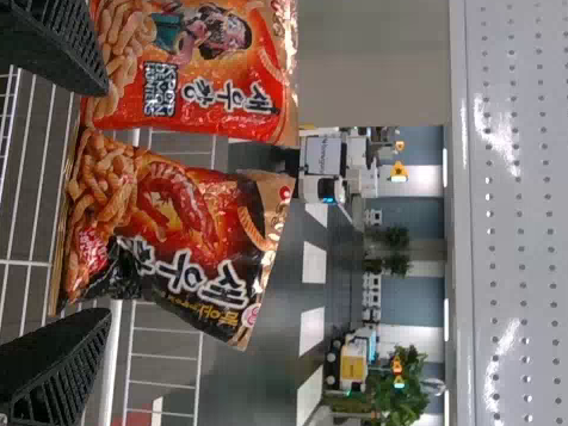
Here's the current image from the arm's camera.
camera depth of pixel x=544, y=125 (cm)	43.4
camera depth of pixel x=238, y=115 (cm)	47.2
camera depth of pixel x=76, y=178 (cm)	42.0
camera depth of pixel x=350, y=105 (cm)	204.0
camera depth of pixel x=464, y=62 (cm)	45.8
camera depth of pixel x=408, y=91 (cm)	185.2
